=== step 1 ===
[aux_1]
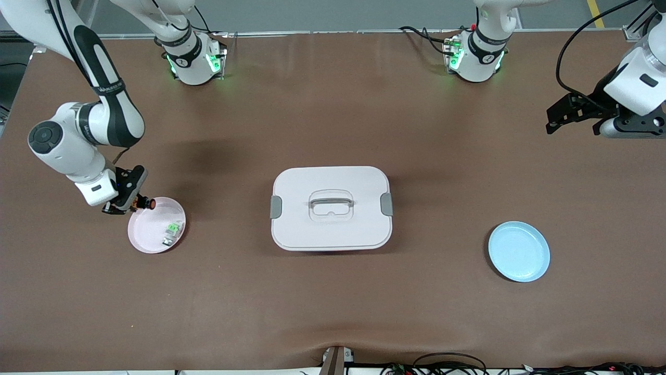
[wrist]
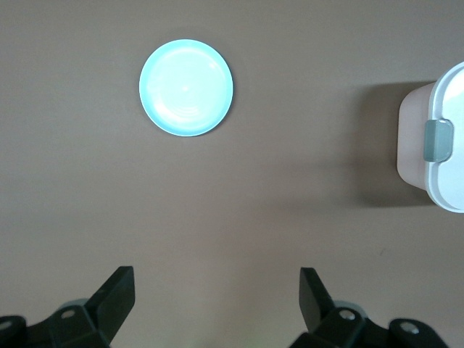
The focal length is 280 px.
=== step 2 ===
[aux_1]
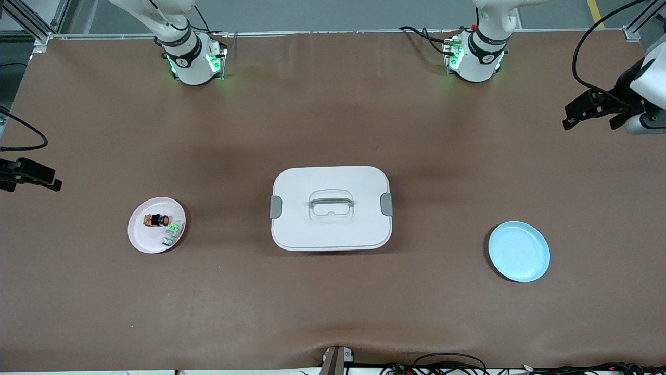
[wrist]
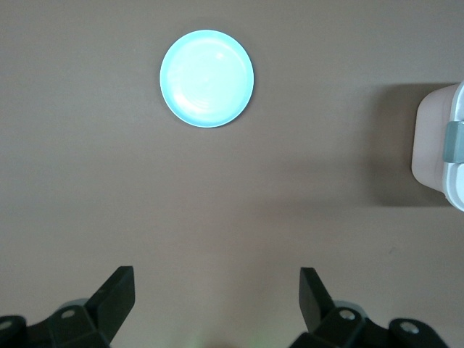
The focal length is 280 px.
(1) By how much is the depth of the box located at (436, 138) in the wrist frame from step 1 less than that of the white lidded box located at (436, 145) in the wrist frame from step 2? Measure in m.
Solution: 0.068 meters
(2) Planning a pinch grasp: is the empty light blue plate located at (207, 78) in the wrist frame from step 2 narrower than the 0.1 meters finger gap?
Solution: no
